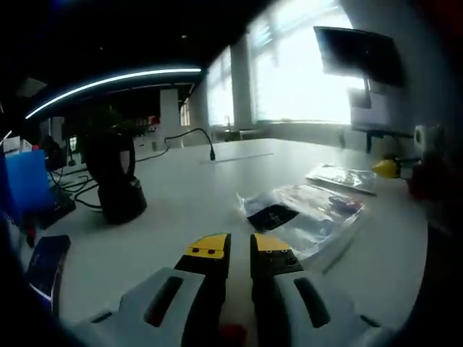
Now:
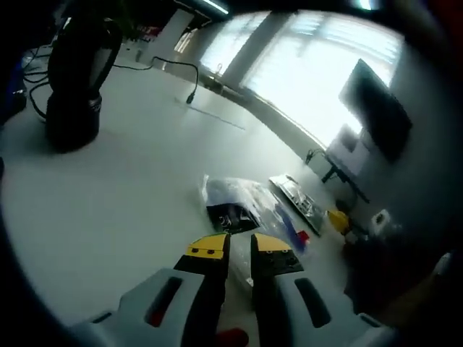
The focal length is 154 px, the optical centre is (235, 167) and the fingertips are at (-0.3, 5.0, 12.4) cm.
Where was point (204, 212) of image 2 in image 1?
[246, 222]
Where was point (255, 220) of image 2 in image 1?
[294, 211]
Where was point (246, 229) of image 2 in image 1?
[286, 221]
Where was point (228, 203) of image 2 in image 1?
[266, 208]
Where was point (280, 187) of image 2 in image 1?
[317, 177]
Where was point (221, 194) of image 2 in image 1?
[258, 205]
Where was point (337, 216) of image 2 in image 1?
[382, 166]
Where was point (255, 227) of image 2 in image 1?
[294, 215]
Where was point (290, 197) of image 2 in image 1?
[330, 180]
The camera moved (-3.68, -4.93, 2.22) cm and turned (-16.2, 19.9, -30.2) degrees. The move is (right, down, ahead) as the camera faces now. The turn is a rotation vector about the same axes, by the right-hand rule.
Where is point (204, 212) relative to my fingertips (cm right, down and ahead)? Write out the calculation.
Match in image 1: (246, 222)
Lens distortion: small
With the camera's turn undone = (246, 222) rotated by (16.2, -19.9, 30.2) degrees = (176, 164)
Shift in y = 164 - 212 = -48 px
Pixels from centre = 164 - 167 = -3 px
Depth = (focal length * move down - pixels from centre * move ahead) / shift = (154 * (-4.93) - (-3) * 2.22) / (-48) = (-759.22 - (-6.66)) / (-48) = -752.56 / (-48) = 15.7 cm
Right of the camera: about -3.3 cm
Down from the camera: about 4.8 cm
Offset = (right, down, depth) - fingertips = (-3.3, 4.8, 15.7) - (-0.3, 5.0, 12.4) = (-3.0, -0.2, 3.3) cm
Between the fingers? no
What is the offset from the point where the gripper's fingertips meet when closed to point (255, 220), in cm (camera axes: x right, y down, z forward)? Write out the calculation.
Match in image 1: (294, 211)
Lens distortion: small
With the camera's turn undone = (294, 211) rotated by (16.2, -19.9, 30.2) degrees = (222, 175)
Shift in y = 175 - 220 = -45 px
Pixels from centre = 175 - 167 = 8 px
Depth = (focal length * move down - pixels from centre * move ahead) / shift = (154 * (-4.93) - 8 * 2.22) / (-45) = (-759.22 - 17.76) / (-45) = -776.98 / (-45) = 17.3 cm
Right of the camera: about 2.3 cm
Down from the camera: about 6.3 cm
Offset = (right, down, depth) - fingertips = (2.3, 6.3, 17.3) - (-0.3, 5.0, 12.4) = (2.6, 1.3, 4.9) cm
Between the fingers? no
